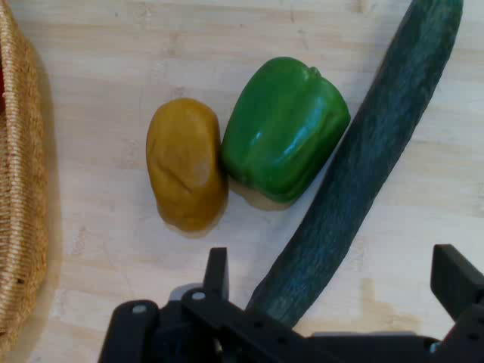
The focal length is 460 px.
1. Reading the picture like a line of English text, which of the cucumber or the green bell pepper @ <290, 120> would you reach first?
The green bell pepper
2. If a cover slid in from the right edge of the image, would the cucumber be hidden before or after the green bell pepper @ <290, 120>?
Before
